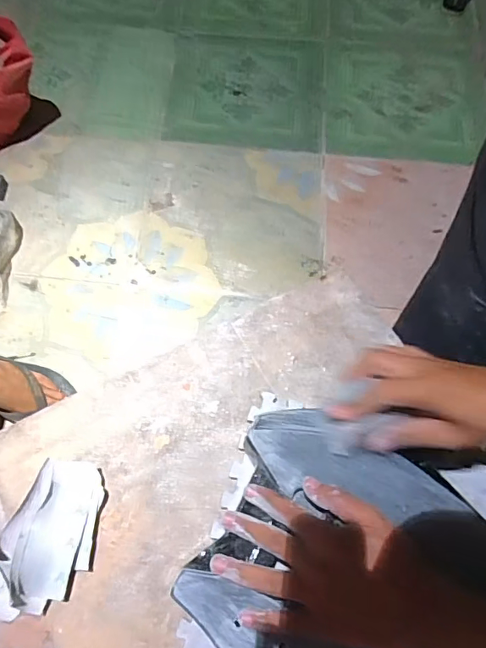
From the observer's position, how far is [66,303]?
98.1 centimetres

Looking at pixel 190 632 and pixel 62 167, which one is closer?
pixel 190 632

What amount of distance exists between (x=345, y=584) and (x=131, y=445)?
23.4 cm

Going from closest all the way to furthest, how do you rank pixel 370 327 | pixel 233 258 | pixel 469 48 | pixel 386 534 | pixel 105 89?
pixel 386 534, pixel 370 327, pixel 233 258, pixel 105 89, pixel 469 48

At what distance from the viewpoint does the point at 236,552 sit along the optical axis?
1.358ft

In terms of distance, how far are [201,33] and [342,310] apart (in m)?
1.12

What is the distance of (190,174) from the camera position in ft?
3.80

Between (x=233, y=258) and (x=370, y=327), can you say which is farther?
(x=233, y=258)

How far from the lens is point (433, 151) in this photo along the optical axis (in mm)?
1246

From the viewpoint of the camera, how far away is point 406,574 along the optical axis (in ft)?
1.22

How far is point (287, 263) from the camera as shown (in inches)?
42.17

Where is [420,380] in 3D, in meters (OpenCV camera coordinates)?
(0.141, 0.048, 0.410)

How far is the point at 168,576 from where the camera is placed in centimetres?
42.7

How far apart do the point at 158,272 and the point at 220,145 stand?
0.38 meters

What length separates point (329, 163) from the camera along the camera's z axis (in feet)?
3.93

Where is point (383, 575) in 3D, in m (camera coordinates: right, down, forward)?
(0.105, 0.193, 0.369)

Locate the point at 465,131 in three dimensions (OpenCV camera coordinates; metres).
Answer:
(0.517, -0.449, 1.268)

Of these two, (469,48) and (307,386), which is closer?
(307,386)

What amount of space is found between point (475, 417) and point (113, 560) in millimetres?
339

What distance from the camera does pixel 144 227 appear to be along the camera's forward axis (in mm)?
1086

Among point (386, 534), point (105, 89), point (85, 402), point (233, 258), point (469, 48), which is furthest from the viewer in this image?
point (469, 48)

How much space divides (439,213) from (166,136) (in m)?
0.66

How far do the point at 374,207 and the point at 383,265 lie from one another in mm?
147
